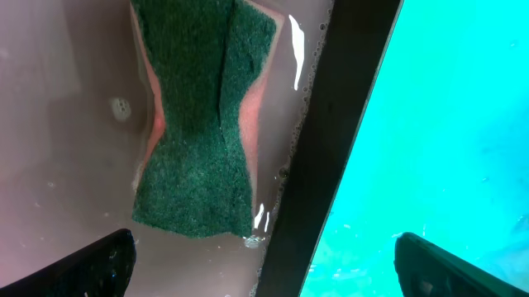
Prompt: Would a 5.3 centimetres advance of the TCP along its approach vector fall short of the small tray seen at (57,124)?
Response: no

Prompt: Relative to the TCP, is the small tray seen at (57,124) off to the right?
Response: no

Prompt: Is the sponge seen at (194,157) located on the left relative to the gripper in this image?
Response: yes

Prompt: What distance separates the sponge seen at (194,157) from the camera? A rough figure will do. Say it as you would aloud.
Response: ten centimetres

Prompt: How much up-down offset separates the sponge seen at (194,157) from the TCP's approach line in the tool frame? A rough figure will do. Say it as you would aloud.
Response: up: three centimetres

